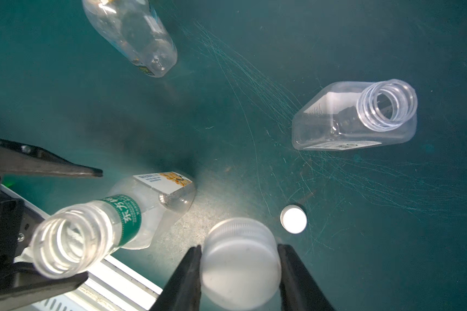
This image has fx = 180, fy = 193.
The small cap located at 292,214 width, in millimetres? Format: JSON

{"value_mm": 42}

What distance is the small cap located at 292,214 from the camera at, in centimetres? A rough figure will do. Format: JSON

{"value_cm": 30}

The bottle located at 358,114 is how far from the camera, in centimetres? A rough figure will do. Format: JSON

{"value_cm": 17}

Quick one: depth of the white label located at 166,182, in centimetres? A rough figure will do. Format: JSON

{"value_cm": 23}

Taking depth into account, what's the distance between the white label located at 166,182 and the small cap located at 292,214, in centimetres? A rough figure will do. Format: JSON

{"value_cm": 20}

